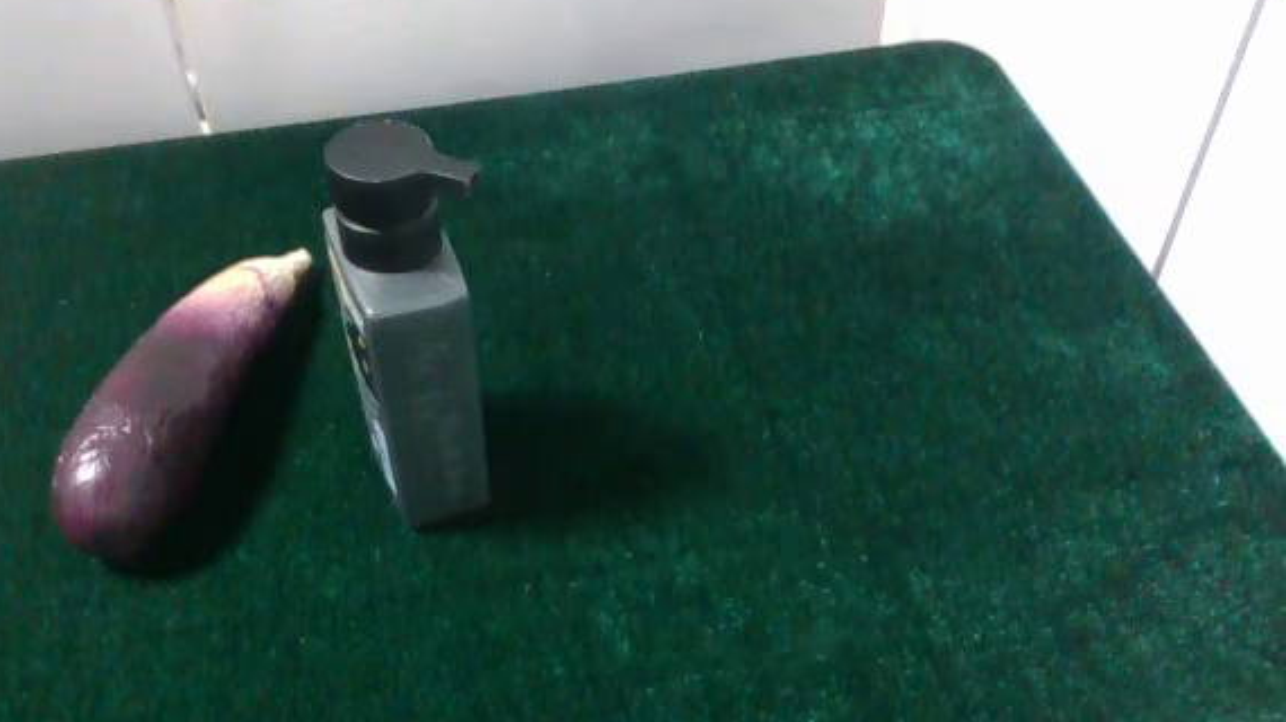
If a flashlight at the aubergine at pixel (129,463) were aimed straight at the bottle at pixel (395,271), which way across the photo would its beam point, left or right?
Right.

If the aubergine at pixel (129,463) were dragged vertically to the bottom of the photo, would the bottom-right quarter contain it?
No.

